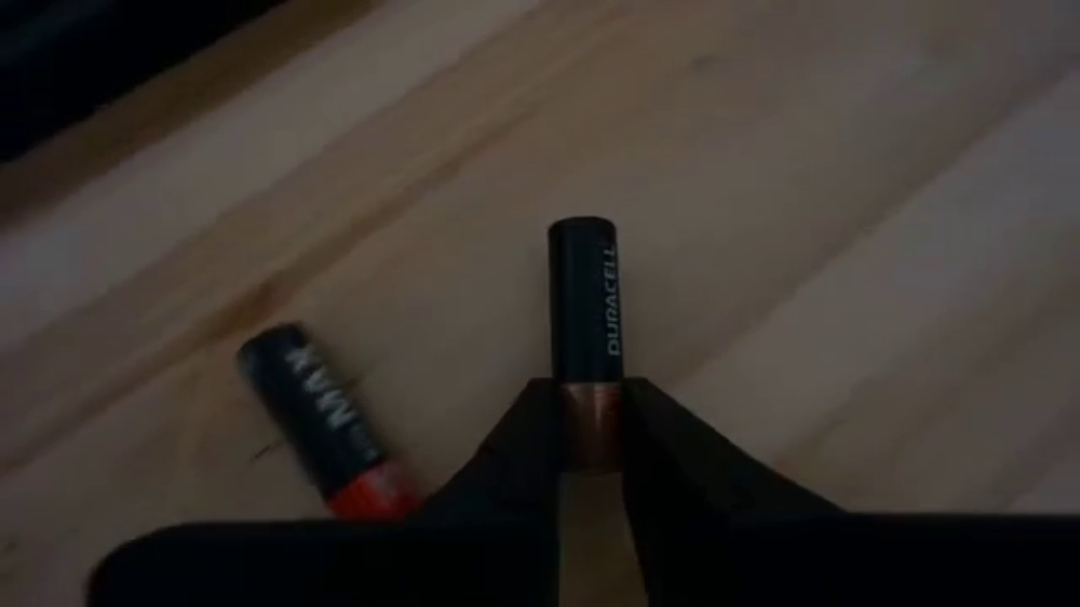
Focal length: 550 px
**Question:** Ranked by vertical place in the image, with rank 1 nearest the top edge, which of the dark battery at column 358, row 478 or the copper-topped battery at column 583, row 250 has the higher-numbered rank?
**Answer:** the dark battery

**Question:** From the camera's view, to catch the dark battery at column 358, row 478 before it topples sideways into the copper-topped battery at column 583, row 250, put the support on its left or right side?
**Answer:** right

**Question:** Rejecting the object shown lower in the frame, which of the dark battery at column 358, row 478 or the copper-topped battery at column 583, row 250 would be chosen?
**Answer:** the copper-topped battery

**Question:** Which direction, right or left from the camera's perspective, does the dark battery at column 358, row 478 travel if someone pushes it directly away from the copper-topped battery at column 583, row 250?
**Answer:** left

